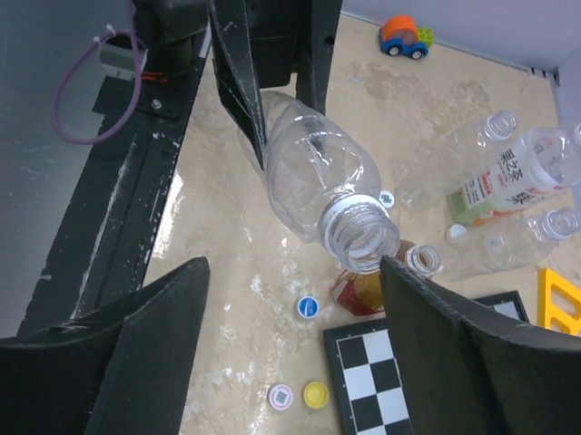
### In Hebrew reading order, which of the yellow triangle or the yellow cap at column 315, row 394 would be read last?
The yellow cap.

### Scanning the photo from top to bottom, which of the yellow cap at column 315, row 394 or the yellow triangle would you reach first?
The yellow triangle.

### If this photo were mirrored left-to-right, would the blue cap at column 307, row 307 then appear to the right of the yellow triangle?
Yes.

